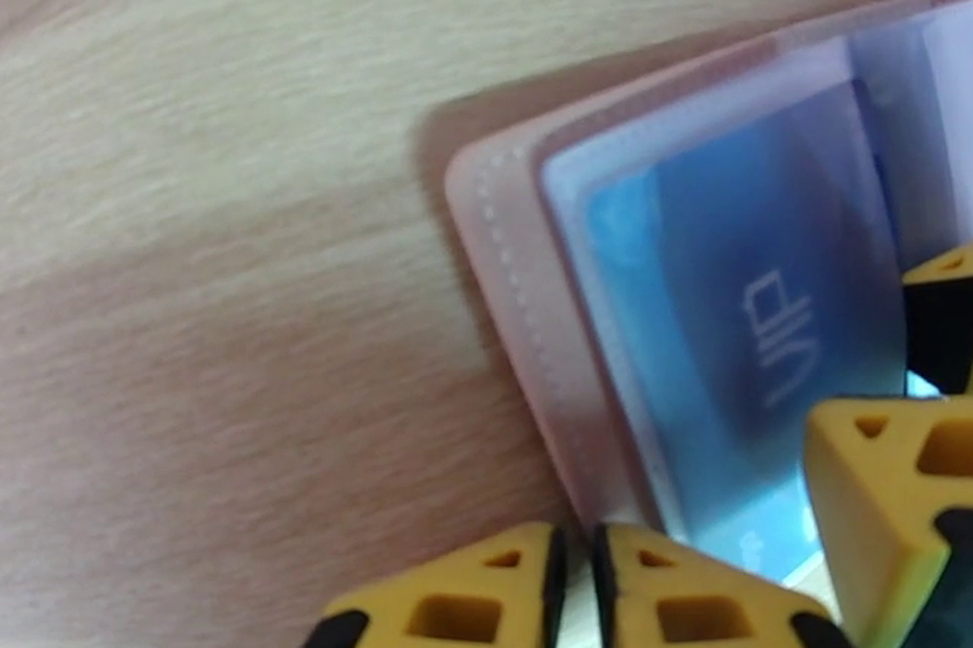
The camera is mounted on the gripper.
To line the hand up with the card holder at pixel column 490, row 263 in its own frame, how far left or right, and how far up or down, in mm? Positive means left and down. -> 12, -44
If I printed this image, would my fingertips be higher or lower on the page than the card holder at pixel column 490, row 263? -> lower
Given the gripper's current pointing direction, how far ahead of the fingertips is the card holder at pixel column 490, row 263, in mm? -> 12
